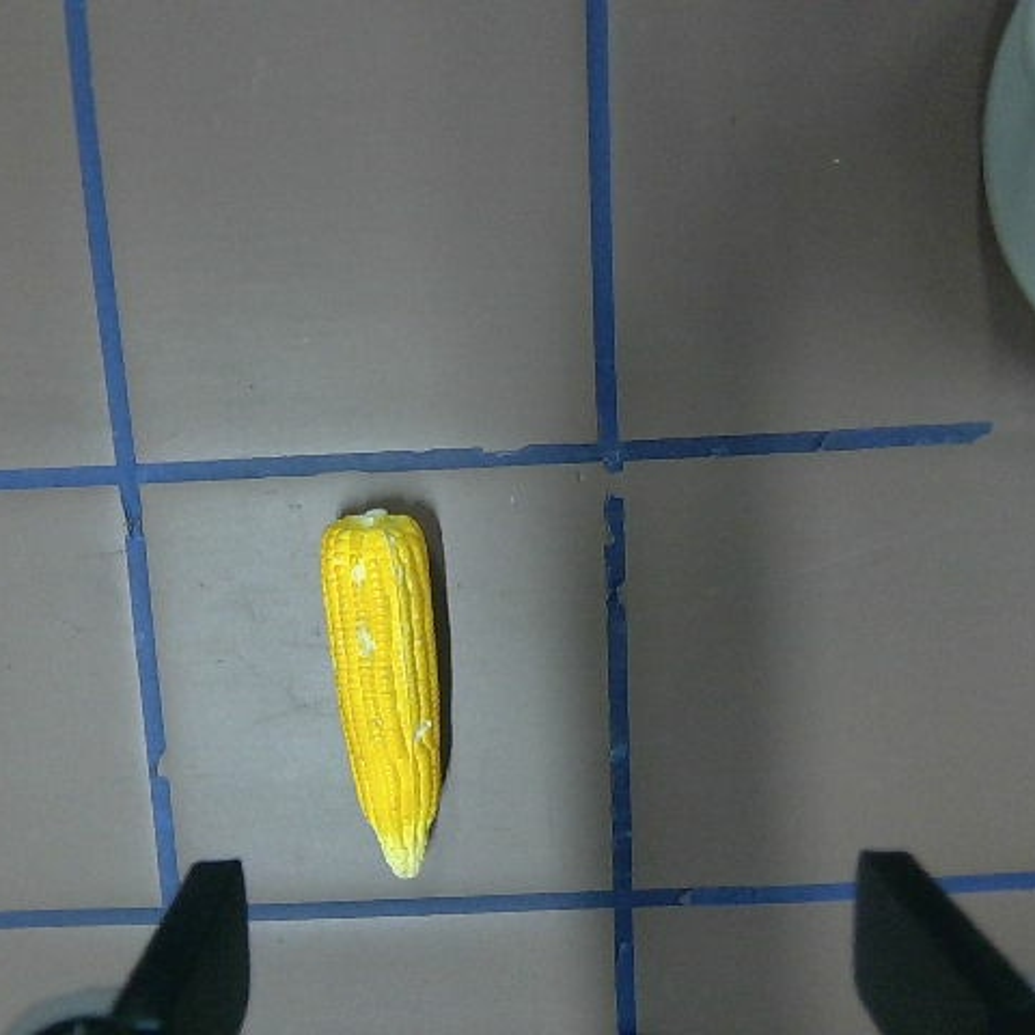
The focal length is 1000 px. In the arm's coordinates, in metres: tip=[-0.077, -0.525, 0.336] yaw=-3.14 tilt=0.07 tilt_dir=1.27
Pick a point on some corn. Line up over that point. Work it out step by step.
Corn: at (376, 572)
Where the gripper would land: (504, 520)
Gap right in the image ≈ -0.059 m
Gap up in the image ≈ -0.016 m
Image right, in the arm's axes = (cos(yaw), sin(yaw)) = (cos(-3.14), sin(-3.14)) = (-1.000, -0.002)
Image up, in the arm's axes = (-sin(yaw), cos(yaw)) = (0.002, -1.000)
Move = gap right × image right + gap up × image up = -0.059 × (-1.000, -0.002) + (-0.016) × (0.002, -1.000) = (0.059, 0.016) m
Target = tip + move = (-0.077, -0.525) + (0.059, 0.016) = (-0.018, -0.509) m
Length of the move = √(0.059² + 0.016²) = 0.061 m
Lined up before moving (within 0.02 m)? 0.061 ≥ 0.02, so no
